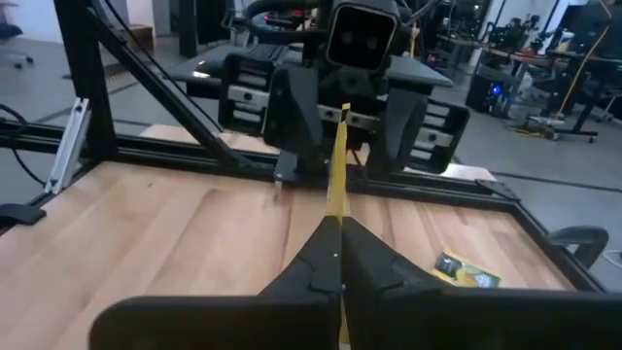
measured depth of the surface at <341, 64>:
24 cm
farther one between the surface at <204, 289> and the surface at <552, 173>:
the surface at <552, 173>
camera depth of the surface at <582, 286>:
40 cm
distance from camera to the surface at <167, 22>:
494 cm
